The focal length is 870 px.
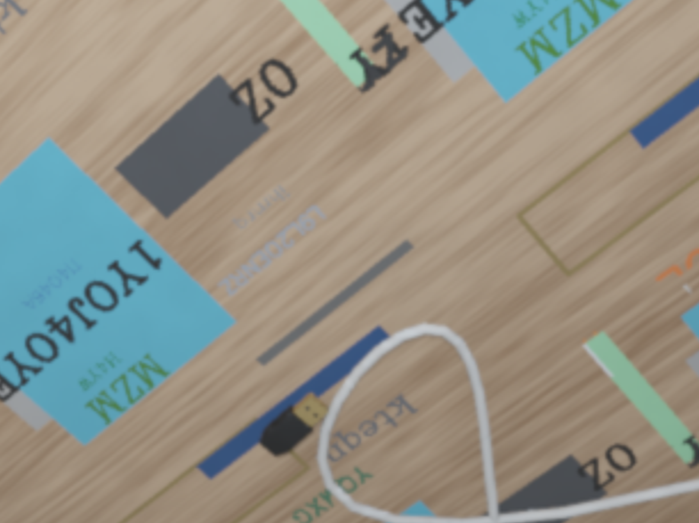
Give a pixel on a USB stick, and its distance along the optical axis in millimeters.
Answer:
[293,425], 415 millimeters

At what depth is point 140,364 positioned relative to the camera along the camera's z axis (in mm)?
402

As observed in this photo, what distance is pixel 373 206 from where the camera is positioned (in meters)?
0.383

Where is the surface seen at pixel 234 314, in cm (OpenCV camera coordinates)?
(-5.3, 2.4, 39.7)

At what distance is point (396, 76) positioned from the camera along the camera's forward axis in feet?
1.183

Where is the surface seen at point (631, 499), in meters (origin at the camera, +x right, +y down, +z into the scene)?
(0.138, 0.117, 0.455)

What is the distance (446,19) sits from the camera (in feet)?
1.159

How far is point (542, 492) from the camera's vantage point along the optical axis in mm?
454

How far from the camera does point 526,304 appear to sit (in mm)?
410

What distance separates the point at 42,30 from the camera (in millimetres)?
337

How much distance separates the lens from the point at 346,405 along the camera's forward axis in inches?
16.63
